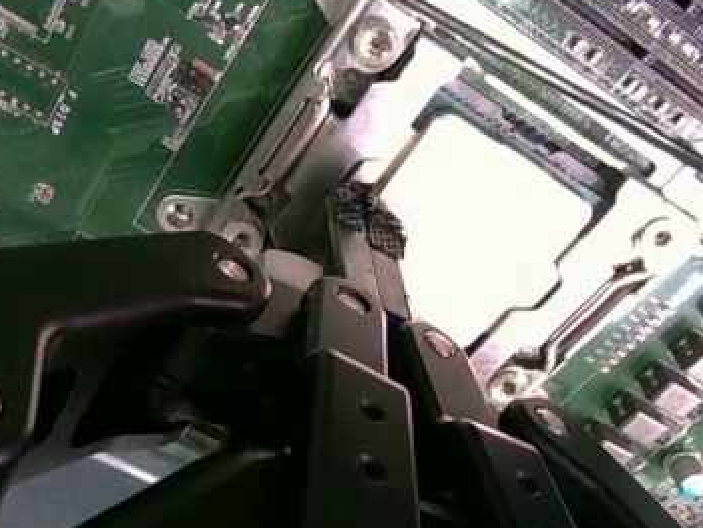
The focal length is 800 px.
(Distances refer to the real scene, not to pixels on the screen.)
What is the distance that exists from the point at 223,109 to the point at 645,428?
0.393ft

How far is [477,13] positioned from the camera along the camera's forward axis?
141mm

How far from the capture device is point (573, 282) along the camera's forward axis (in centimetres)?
16.7

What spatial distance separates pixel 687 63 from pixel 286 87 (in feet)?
0.237

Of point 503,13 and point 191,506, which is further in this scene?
point 503,13

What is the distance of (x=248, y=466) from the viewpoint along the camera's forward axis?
0.279 ft

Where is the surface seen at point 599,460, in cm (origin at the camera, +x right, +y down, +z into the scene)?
(3.5, 2.8, 11.4)

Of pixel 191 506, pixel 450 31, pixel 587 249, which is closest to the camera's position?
pixel 191 506

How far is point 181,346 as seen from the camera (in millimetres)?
103

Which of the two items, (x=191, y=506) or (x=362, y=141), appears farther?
(x=362, y=141)

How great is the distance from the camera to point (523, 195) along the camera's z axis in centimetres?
15.4

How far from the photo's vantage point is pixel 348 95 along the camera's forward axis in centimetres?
14.6

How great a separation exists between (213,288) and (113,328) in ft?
0.058

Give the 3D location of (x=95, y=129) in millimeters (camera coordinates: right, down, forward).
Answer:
(-50, -26, 152)

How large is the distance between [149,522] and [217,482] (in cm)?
1.0

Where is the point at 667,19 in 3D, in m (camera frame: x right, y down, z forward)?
(0.055, -0.042, 0.143)

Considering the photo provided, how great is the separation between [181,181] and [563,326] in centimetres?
8.6

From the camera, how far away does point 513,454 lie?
0.324 ft

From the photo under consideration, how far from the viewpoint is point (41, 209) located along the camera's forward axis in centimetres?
16.0

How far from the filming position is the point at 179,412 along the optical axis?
0.105 m

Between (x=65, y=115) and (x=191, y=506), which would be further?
(x=65, y=115)

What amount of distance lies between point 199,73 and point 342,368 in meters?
0.073

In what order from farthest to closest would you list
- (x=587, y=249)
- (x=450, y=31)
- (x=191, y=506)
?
(x=587, y=249), (x=450, y=31), (x=191, y=506)
